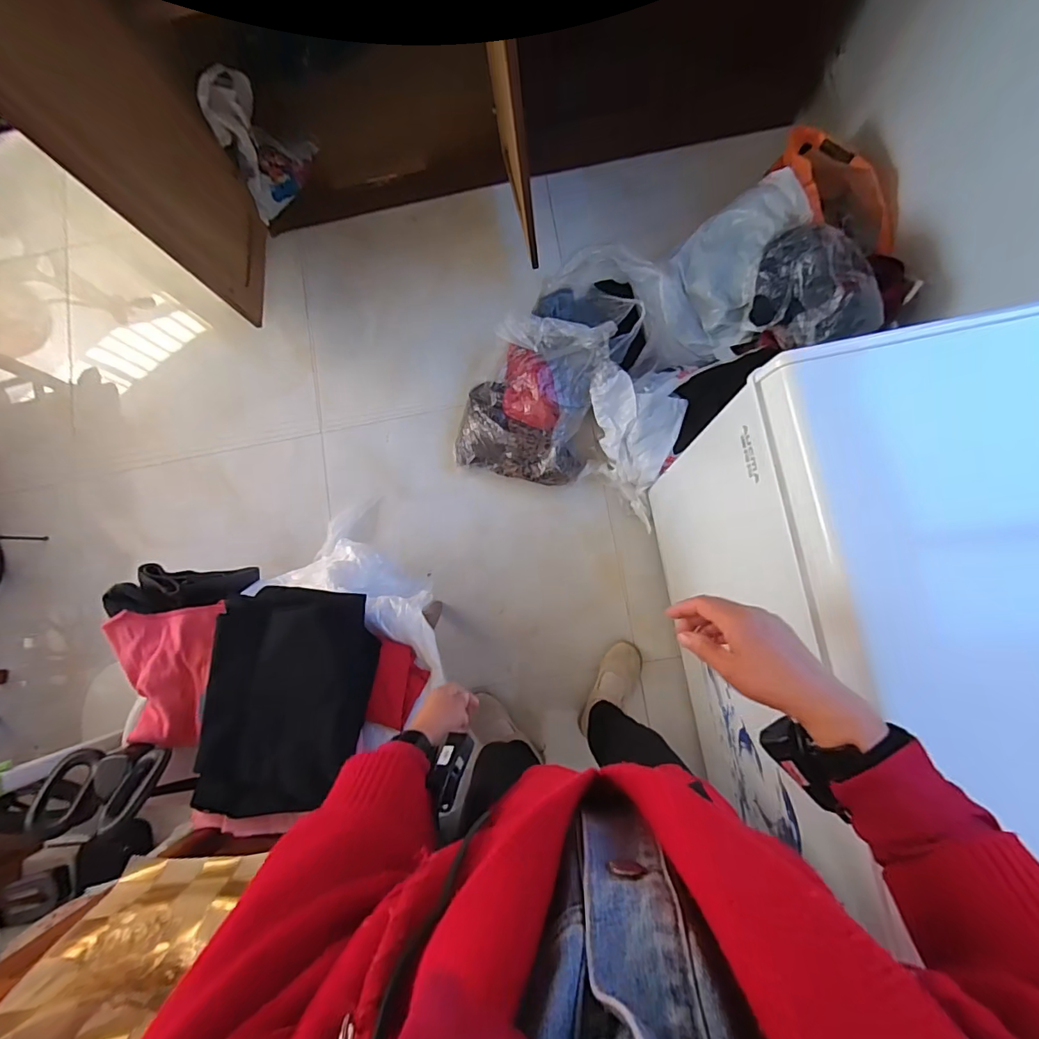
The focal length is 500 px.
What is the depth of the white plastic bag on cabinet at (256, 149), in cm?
132.0
